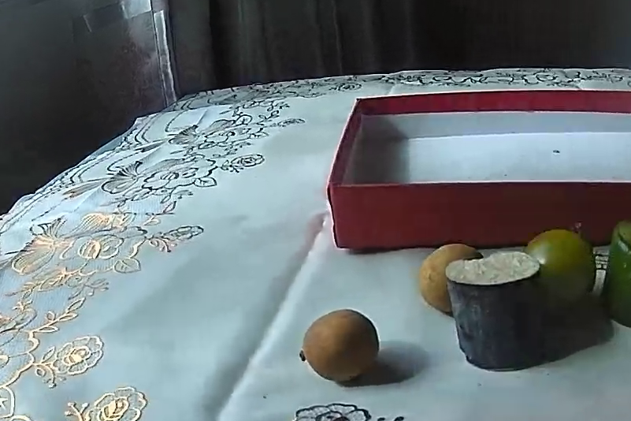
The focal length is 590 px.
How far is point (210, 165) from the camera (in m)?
0.44
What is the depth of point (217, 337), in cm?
23.9
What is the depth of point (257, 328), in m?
0.24
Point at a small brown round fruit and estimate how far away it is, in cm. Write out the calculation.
Location: (339, 347)
Opposite edges: (316, 372), (367, 318)
Apparent size = sqrt((367 - 316)^2 + (372 - 318)^2) = 74 px
Real size: about 2.6 cm
Distance from the camera = focal length * real size / apparent size = 590 * 2.6 / 74 = 20.7 cm
